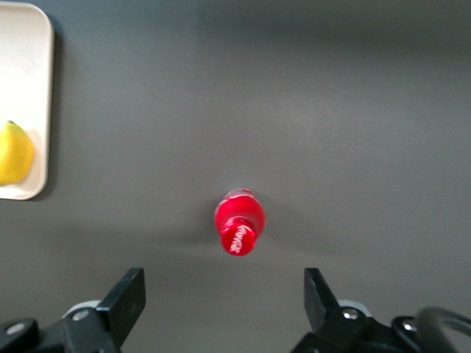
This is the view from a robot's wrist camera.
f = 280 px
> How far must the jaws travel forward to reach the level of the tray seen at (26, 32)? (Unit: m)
0.262
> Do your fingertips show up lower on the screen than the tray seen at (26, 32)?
yes
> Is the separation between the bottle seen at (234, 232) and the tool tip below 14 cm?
yes
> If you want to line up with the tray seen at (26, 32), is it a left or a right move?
left
